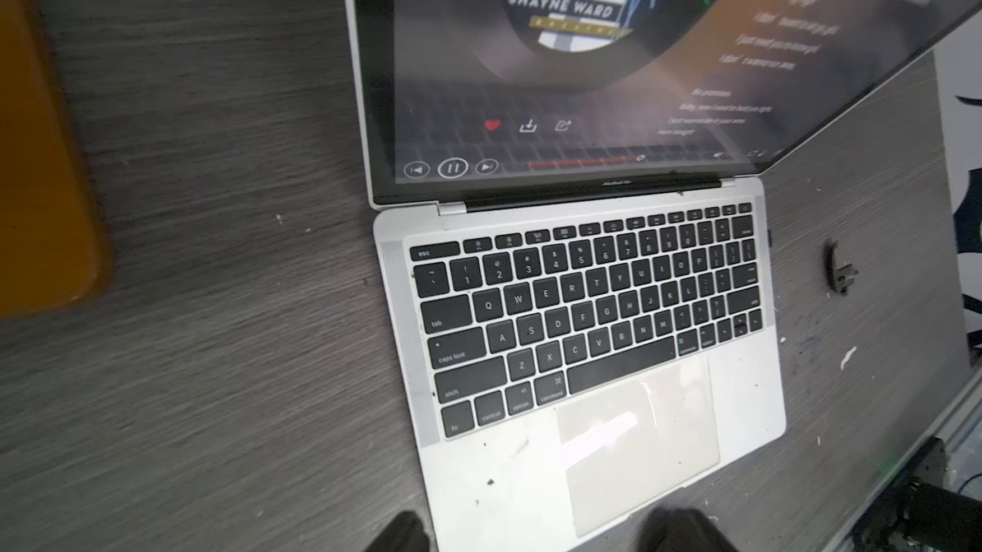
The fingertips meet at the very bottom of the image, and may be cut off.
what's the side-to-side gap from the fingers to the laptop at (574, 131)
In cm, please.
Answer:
1.6 to the right
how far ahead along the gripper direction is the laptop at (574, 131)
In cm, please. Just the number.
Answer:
13.7
